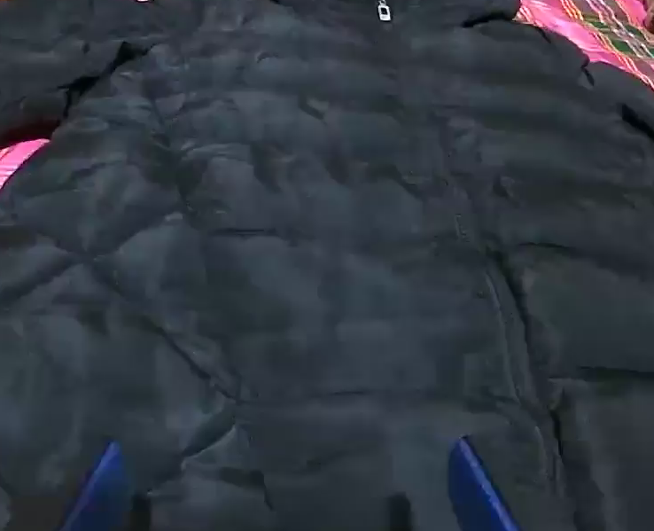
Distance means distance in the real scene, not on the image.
The spot at pixel [510, 8] is how far from the spot at pixel [60, 446]?
It comes to 55.5cm.

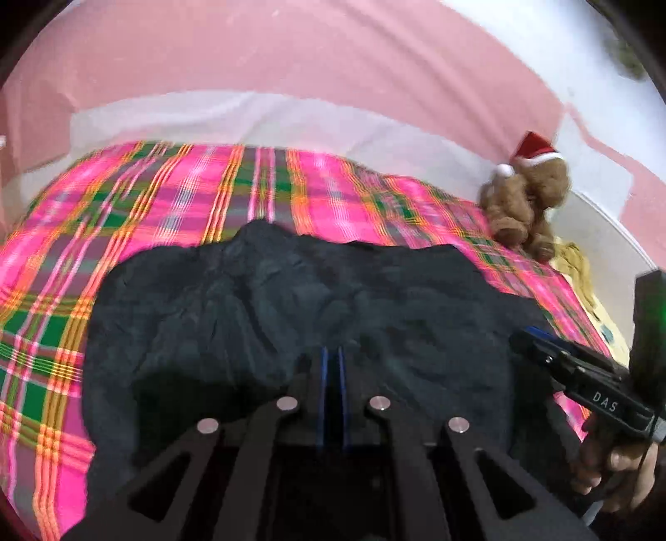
The spot at pixel [379, 107] is how far from the spot at pixel [292, 142]?
It comes to 25.7cm.

